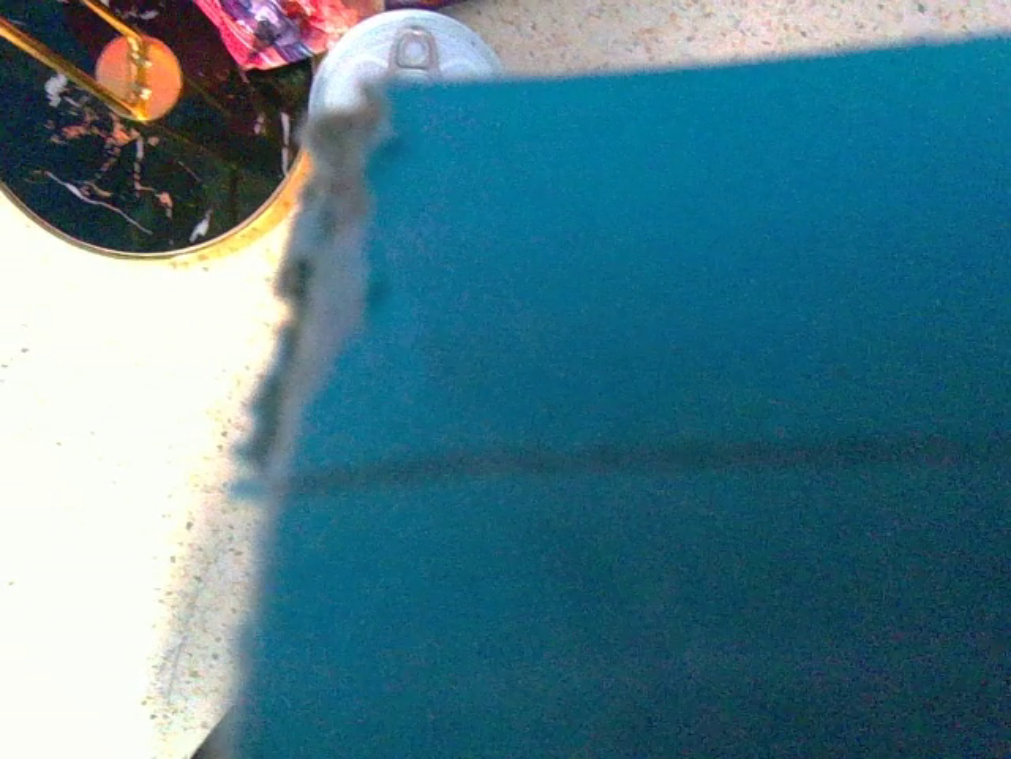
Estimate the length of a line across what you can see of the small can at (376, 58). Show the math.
Physical size ≈ 6.1 cm
Endpoints: (316, 72), (477, 35)
Size in the image = √((477 - 316)² + (72 - 35)²) = 165 px
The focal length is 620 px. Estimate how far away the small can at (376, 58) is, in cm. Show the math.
Depth = focal length · physical size / size in the image = 620 · 6.1 / 165 = 22.9 cm
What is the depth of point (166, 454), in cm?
29.6
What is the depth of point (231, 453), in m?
0.30
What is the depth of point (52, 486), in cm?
29.6
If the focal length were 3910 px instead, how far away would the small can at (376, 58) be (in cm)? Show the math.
Depth = focal length · physical size / size in the image = 3910 · 6.1 / 165 = 144.6 cm
